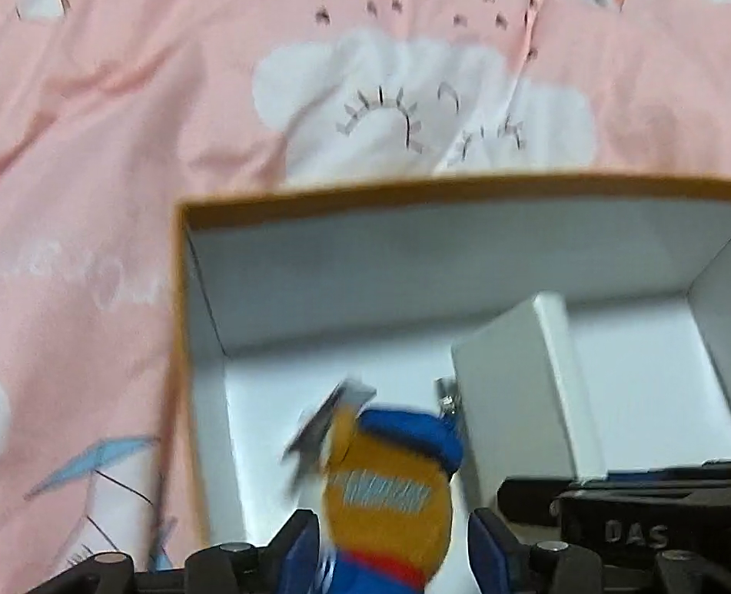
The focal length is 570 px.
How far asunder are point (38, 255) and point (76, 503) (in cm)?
11.2

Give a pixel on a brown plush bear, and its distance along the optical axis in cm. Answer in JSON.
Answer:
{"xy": [387, 512], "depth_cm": 19.6}

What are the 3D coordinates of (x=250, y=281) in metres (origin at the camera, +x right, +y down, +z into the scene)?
(-0.049, -0.007, 0.242)

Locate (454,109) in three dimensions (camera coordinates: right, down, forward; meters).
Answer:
(0.058, -0.127, 0.369)

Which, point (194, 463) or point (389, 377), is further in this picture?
point (389, 377)

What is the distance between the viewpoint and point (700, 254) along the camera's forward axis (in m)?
0.298

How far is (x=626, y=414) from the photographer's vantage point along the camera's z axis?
294 millimetres

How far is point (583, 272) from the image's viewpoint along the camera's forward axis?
0.293m

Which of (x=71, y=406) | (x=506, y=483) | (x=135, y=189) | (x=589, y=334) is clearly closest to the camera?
(x=506, y=483)

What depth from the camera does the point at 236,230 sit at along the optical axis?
0.213 m

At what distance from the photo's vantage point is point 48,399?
21.6 centimetres

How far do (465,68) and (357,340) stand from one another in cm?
21.6

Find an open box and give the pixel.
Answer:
(199, 366)

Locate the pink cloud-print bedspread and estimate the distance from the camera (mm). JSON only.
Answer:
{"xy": [88, 104], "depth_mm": 331}

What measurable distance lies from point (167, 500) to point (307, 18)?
308mm

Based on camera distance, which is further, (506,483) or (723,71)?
(723,71)

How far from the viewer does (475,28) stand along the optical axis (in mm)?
401

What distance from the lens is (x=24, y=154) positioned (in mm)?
299

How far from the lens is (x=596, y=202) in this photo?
24.3cm

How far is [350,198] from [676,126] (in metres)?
0.273
